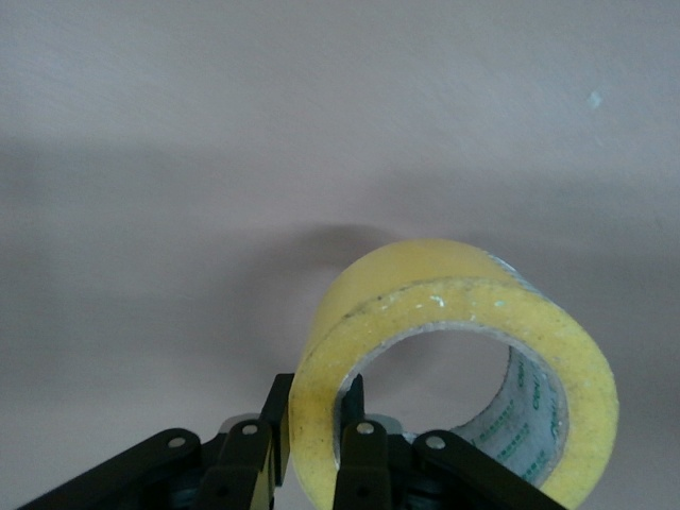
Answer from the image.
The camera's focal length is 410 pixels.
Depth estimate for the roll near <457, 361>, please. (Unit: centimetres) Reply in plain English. The roll near <457, 361> is at a depth of 25.6cm.
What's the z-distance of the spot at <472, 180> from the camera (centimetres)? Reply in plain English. From the viewpoint of this photo, the spot at <472, 180> is 22.5cm away.
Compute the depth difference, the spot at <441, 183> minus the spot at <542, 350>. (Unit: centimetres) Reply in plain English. The spot at <441, 183> sits deeper in the scene than the spot at <542, 350>, by 9.7cm.
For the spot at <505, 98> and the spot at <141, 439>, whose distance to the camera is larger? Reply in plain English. Of the pair the spot at <505, 98> and the spot at <141, 439>, the one farther out is the spot at <141, 439>.
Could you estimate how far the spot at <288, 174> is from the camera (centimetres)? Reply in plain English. Looking through the camera, the spot at <288, 174> is about 21.9cm away.
